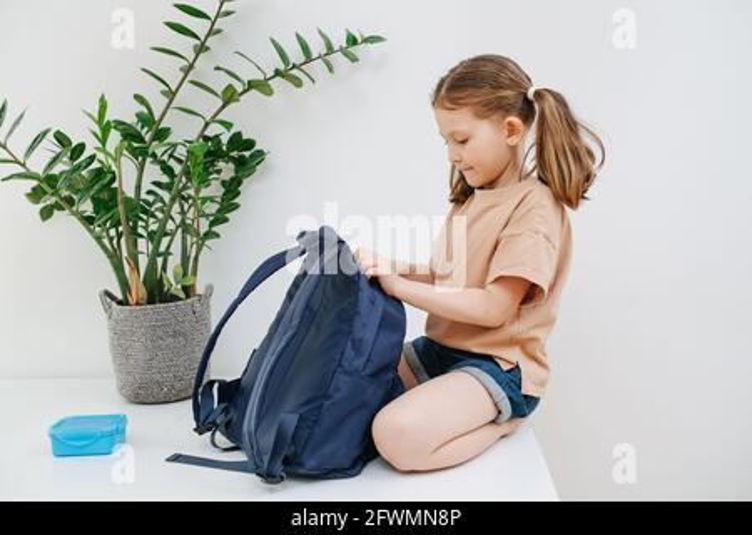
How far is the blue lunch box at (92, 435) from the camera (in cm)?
111.3
